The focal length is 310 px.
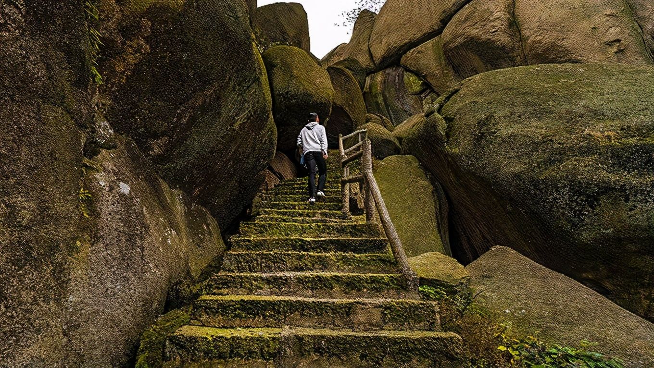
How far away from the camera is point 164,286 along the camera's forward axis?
3.18 metres

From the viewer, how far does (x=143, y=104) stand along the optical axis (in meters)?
3.43

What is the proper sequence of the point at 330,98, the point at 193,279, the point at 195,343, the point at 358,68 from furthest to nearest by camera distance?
the point at 358,68 > the point at 330,98 > the point at 193,279 > the point at 195,343

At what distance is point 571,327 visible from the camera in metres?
3.39

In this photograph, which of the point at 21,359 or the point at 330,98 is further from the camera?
the point at 330,98

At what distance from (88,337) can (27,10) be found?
2.40 m

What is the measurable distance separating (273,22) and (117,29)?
25.2ft

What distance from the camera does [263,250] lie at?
3787mm

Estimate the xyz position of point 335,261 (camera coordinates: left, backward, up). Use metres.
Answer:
(-0.10, -3.51, -0.88)

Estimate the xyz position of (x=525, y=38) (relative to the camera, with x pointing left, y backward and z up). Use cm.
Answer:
(-514, -799, 378)

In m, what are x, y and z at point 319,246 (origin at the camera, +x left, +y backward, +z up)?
(0.10, -3.80, -0.77)

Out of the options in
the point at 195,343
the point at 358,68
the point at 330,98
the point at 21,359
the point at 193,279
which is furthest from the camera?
the point at 358,68

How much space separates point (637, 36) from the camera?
6.42 meters

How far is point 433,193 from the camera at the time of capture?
6910mm

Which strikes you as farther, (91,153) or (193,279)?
(193,279)

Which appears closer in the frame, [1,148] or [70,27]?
[1,148]

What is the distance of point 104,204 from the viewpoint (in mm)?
2688

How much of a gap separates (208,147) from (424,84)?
9.57 m

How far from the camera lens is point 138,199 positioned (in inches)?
122

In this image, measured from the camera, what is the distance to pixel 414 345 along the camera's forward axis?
8.13 feet

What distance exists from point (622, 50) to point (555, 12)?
189 centimetres

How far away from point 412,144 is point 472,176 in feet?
8.05

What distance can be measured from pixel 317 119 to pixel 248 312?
3820mm
